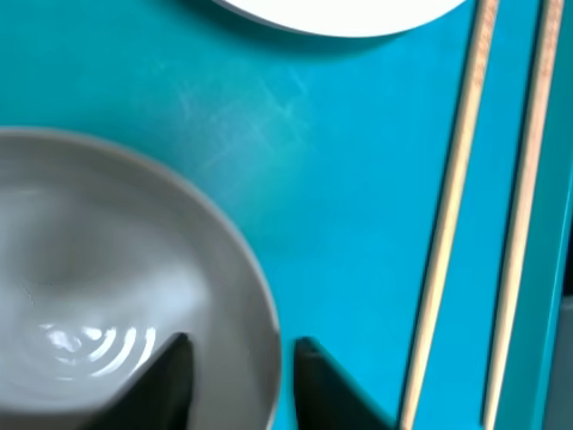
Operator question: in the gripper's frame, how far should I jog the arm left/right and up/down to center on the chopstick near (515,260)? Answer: right: 5.1 in / down: 1.1 in
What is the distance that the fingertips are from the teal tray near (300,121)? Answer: 3.8 in
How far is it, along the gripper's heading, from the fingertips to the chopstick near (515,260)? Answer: 3.3 in
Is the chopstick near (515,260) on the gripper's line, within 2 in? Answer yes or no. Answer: no
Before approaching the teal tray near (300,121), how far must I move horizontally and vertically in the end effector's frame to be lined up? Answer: right: 0.9 in / up: 1.5 in
